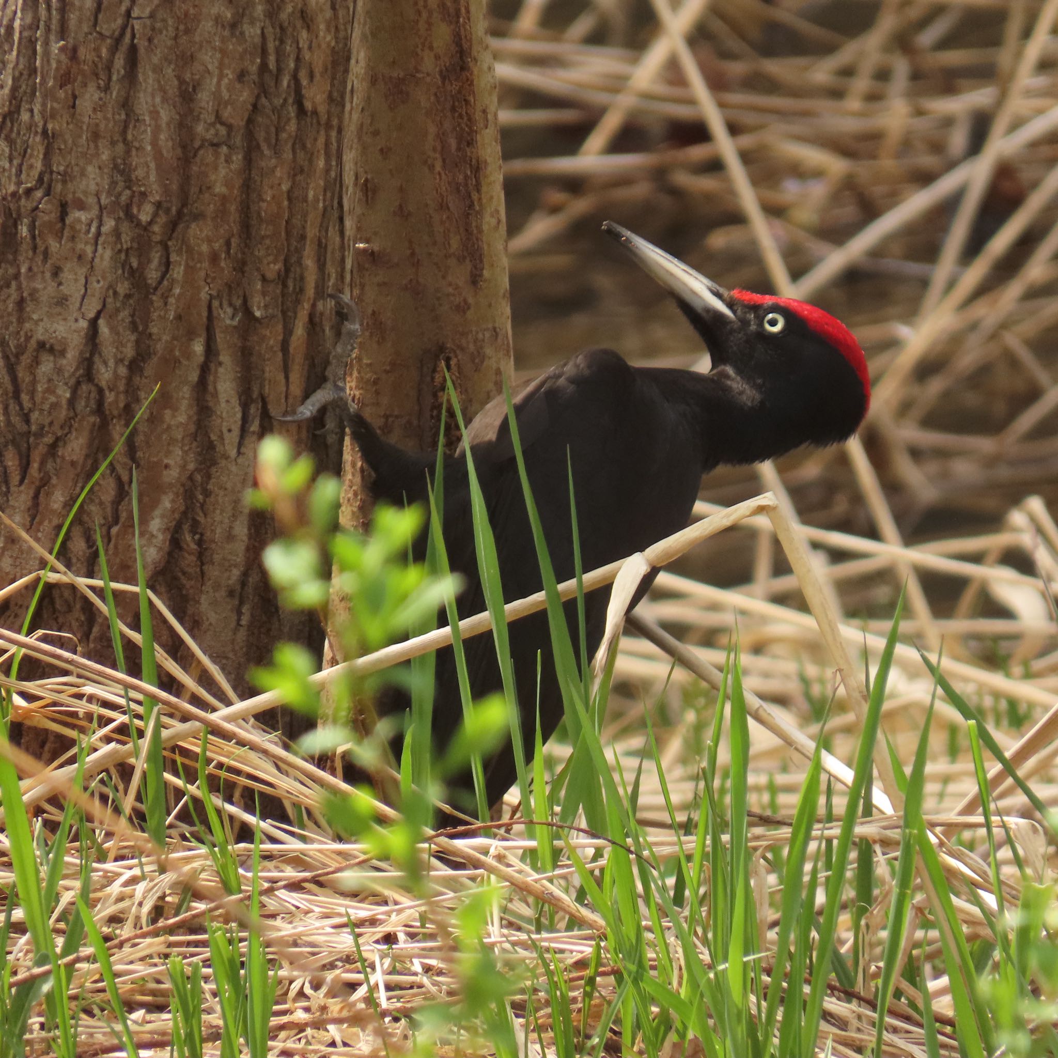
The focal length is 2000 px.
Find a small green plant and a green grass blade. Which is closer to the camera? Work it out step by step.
Small green plant: pixel (362, 631), depth ≈ 59.4 cm
Green grass blade: pixel (495, 604), depth ≈ 76.9 cm
Comparison: 59.4 < 76.9
Closer: small green plant
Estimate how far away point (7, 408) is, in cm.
95.1
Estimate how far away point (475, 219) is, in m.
1.06
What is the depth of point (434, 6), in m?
1.02
